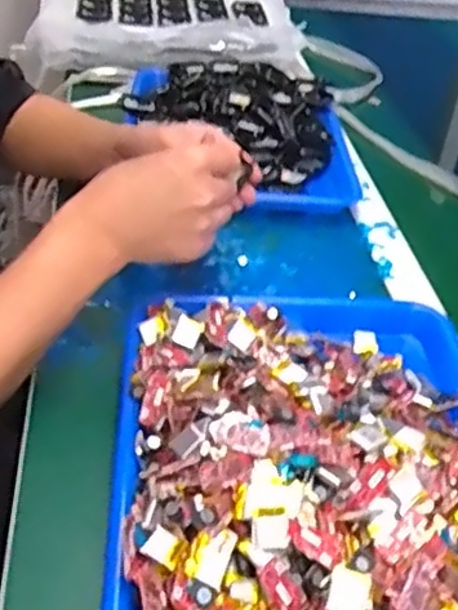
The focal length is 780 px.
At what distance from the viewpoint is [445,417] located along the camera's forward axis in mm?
504

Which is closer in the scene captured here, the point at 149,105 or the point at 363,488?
the point at 363,488

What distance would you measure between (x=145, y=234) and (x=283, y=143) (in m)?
0.321

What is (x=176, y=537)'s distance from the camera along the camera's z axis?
16.75 inches

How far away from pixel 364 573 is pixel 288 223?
0.427 metres

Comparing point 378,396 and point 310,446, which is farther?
point 378,396

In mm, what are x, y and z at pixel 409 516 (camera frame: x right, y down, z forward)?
(93, 108, 405)

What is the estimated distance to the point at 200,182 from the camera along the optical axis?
52.2cm

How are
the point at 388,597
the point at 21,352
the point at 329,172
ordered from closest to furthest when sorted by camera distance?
the point at 388,597 < the point at 21,352 < the point at 329,172

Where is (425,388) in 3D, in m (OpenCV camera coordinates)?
(0.137, 0.058, 0.542)

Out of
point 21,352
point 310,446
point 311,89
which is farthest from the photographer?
point 311,89

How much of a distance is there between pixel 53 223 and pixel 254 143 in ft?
1.045

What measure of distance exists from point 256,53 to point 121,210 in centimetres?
50.1

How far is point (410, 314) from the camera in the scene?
59.6cm

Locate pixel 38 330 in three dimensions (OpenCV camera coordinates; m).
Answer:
(-0.122, 0.016, 0.501)

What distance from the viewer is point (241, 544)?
41.5 cm

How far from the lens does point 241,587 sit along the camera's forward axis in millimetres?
413

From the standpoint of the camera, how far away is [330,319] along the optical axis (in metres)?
0.609

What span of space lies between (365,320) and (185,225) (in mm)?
173

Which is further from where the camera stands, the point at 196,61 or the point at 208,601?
the point at 196,61

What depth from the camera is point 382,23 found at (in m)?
1.545

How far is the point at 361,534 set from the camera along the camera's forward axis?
0.421 metres

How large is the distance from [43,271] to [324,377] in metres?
0.195
